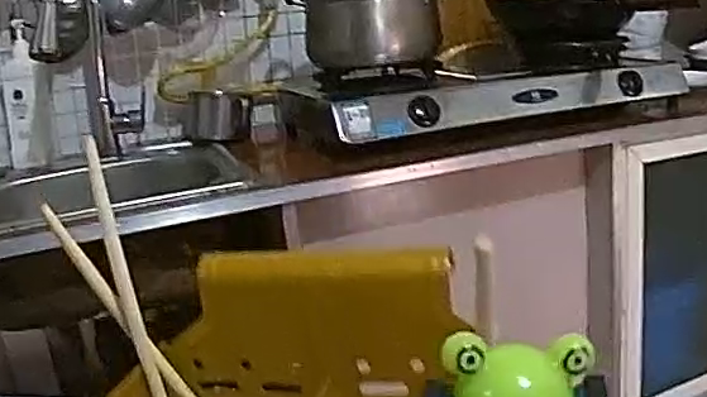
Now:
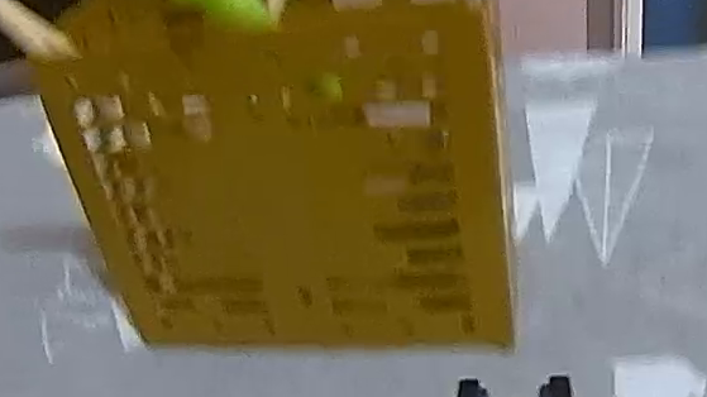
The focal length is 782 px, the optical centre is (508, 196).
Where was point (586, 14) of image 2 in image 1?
[586, 323]
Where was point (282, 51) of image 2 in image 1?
out of view
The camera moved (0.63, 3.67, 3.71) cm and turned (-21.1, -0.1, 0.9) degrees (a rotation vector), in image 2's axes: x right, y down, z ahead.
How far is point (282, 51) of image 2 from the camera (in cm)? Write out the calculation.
In image 1: out of view, so can't triangulate
Depth ≈ 21.4 cm
